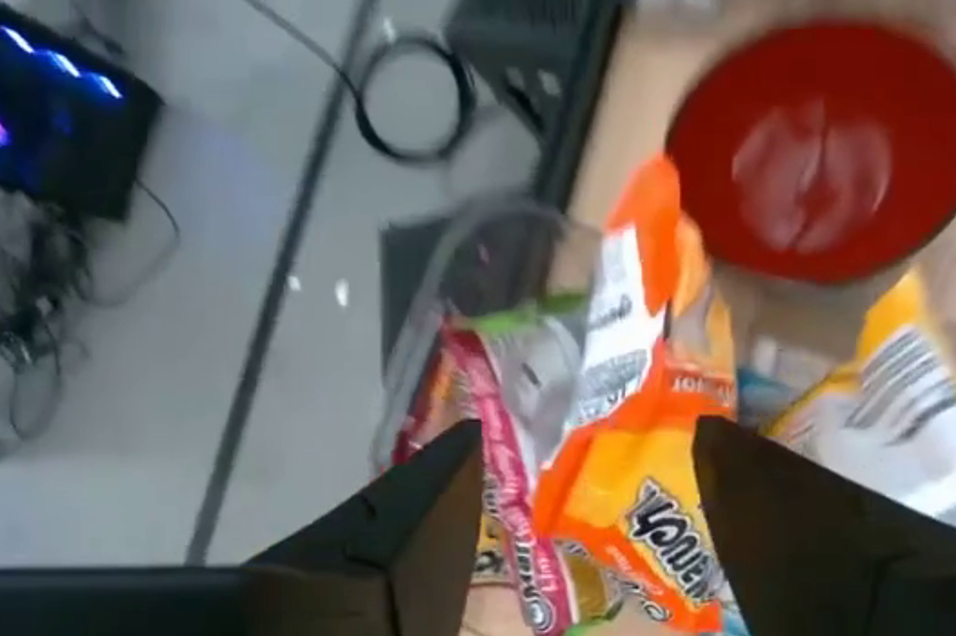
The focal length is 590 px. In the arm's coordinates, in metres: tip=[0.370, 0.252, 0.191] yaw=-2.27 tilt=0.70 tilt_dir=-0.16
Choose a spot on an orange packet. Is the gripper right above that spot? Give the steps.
Orange packet: at (657, 427)
Where the gripper would land: (637, 445)
Offset right in the image ~ 0.004 m
Offset up in the image ~ 0.005 m
Image right, in the arm's axes = (cos(yaw), sin(yaw)) = (cos(-2.27), sin(-2.27)) = (-0.644, -0.765)
Image up, in the arm's axes = (-sin(yaw), cos(yaw)) = (0.765, -0.644)
Move = offset right * image right + offset up * image up = 0.004 * (-0.644, -0.765) + 0.005 * (0.765, -0.644) = (0.001, -0.006) m
Goal = tip + move = (0.370, 0.252) + (0.001, -0.006) = (0.371, 0.246) m
Distance to move = sqrt(0.001**2 + (-0.006)**2) = 0.006 m
Lined up (within 0.02 m)? 0.006 < 0.02, so yes
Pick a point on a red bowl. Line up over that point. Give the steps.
Red bowl: at (826, 146)
Where the gripper would land: (637, 445)
Offset right in the image ~ 0.062 m
Offset up in the image ~ 0.130 m
Image right, in the arm's axes = (cos(yaw), sin(yaw)) = (cos(-2.27), sin(-2.27)) = (-0.644, -0.765)
Image up, in the arm's axes = (-sin(yaw), cos(yaw)) = (0.765, -0.644)
Move = offset right * image right + offset up * image up = 0.062 * (-0.644, -0.765) + 0.130 * (0.765, -0.644) = (0.060, -0.131) m
Goal = tip + move = (0.370, 0.252) + (0.060, -0.131) = (0.430, 0.121) m
Distance to move = sqrt(0.060**2 + (-0.131)**2) = 0.144 m
Lined up to begin with (within 0.02 m)? 0.144 >= 0.02, so no
